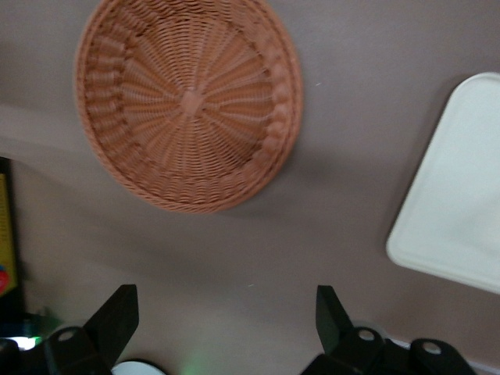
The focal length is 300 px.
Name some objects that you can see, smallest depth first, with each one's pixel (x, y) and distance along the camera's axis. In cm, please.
- round wicker basket: [191, 105]; 41.4 cm
- white plastic tray: [447, 226]; 41.7 cm
- black and yellow box: [11, 294]; 60.6 cm

